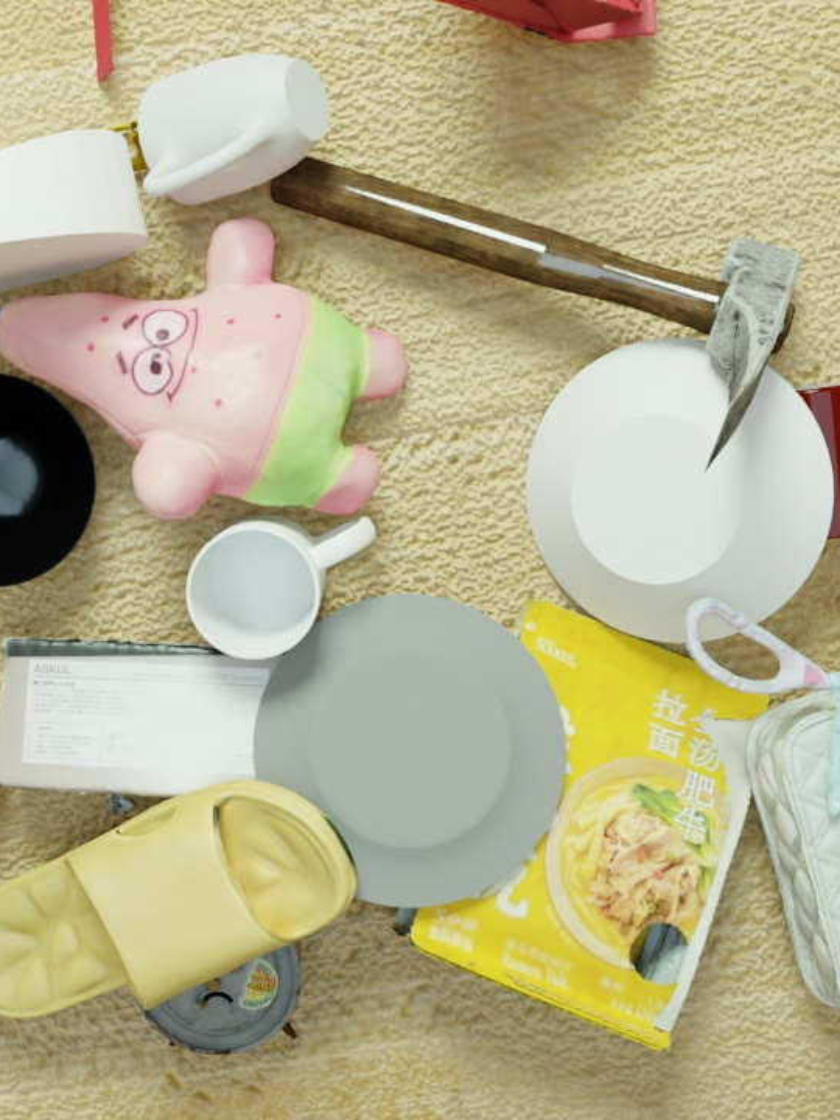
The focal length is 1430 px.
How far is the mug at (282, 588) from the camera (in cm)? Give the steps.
Edge pixels: (203, 545), (369, 545)
Real size ≈ 9.6 cm
Size in the image = 369 - 203 = 166 px
Depth = focal length * real size / size in the image = 1430 * 9.6 / 166 = 82.7 cm
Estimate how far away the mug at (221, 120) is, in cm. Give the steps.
Edge pixels: (140, 149), (328, 95)
Real size ≈ 10.6 cm
Size in the image = sqrt((328 - 140)^2 + (149 - 95)^2) = 196 px
Depth = focal length * real size / size in the image = 1430 * 10.6 / 196 = 77.3 cm
